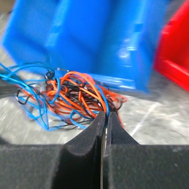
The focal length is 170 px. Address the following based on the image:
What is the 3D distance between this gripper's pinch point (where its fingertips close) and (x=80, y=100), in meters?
0.029

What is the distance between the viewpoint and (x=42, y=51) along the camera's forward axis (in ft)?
1.440

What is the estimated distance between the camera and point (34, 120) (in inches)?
17.25

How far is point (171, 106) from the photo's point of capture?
268 millimetres

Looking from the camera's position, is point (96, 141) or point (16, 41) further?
point (16, 41)

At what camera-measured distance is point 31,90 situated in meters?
0.195

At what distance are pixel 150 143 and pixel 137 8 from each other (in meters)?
0.271

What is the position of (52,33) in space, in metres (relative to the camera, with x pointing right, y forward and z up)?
(-0.069, 0.293, 0.102)

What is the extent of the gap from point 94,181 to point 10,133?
18.30 inches

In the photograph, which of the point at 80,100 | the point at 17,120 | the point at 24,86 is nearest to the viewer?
the point at 80,100

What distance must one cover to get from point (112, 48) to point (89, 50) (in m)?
0.048

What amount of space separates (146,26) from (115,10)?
0.189m

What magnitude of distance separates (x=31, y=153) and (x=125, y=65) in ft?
1.025

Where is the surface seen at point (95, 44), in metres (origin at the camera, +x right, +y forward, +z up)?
(0.002, 0.359, 0.105)

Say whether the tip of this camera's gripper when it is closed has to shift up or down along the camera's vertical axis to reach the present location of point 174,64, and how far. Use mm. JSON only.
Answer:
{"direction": "up", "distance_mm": 62}

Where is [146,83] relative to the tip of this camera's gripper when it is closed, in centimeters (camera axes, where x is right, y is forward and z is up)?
(7.2, 11.8, 3.6)

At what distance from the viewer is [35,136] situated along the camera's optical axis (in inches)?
16.49

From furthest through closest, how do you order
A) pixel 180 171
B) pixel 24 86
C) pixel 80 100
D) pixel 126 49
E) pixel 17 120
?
pixel 17 120 > pixel 126 49 > pixel 24 86 > pixel 80 100 > pixel 180 171

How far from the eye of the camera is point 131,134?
0.295m

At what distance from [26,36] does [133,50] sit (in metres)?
0.283

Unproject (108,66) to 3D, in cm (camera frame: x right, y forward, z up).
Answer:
(3.0, 35.3, 5.9)

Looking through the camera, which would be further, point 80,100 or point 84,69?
point 84,69

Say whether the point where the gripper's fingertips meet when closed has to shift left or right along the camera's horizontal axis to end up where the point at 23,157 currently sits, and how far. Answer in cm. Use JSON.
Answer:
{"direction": "left", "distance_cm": 2.5}

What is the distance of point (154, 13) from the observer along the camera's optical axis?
233 mm

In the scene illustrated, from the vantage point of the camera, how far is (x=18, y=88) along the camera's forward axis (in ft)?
0.657

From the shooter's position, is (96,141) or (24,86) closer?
(96,141)

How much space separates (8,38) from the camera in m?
0.369
